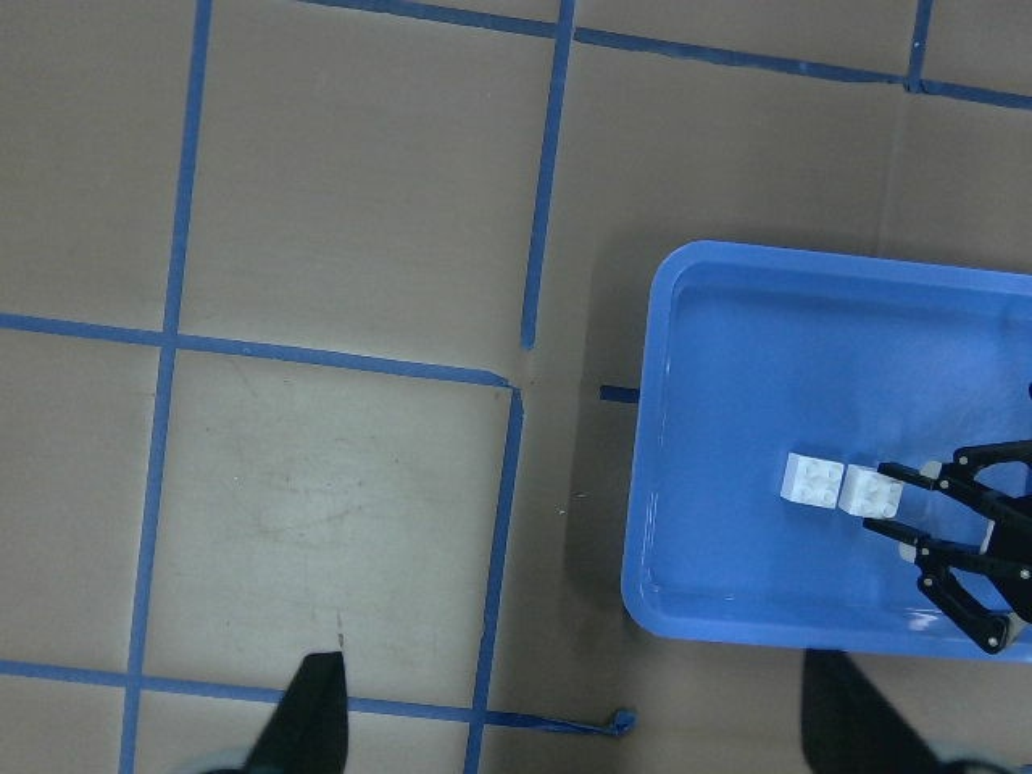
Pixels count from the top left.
Q: Would a small pan to the right move the block at [811, 482] closer to the edge of the picture?
A: no
Q: If the goal is to get the tray at [847, 358] nearer the photo's vertical midline, should I tap its left or right side?
A: right
Q: Where, left or right, would the block at [811, 482] be in a left-right mirrored copy of the picture?
A: left
